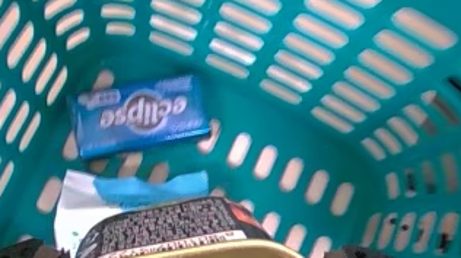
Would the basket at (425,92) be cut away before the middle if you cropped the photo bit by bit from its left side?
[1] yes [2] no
2
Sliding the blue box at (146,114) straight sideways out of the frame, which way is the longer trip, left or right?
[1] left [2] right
2
